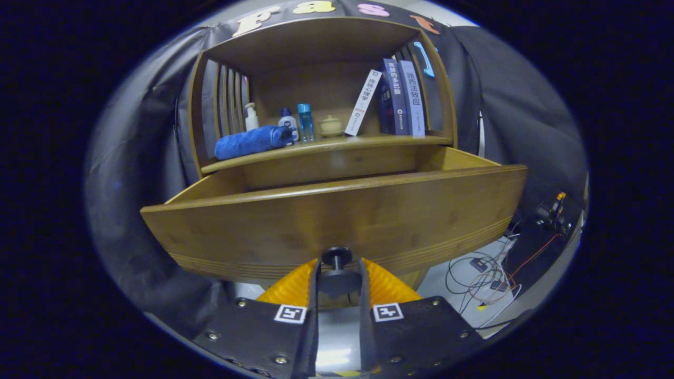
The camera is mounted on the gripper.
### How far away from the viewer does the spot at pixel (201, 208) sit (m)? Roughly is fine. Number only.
0.13

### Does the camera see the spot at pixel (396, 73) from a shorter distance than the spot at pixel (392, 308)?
no

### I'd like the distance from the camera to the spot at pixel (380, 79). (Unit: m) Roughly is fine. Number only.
0.39

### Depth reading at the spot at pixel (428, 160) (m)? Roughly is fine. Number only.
0.37

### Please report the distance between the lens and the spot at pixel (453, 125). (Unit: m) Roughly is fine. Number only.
0.27

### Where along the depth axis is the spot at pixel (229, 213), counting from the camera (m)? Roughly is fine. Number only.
0.14

